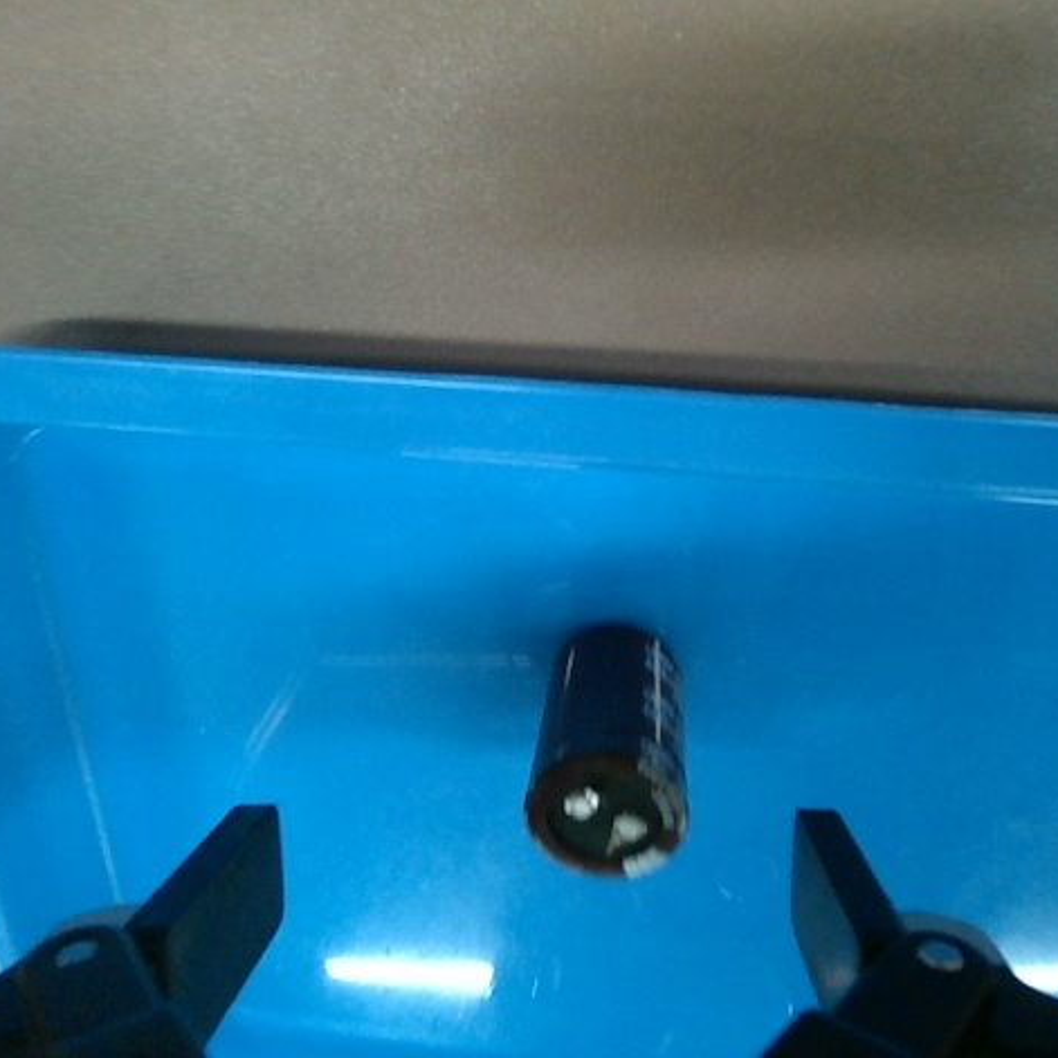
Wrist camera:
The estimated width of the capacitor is 2.8 cm.
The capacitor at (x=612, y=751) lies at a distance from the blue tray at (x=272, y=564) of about 9.1 cm.
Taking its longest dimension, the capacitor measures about 5.2 cm.
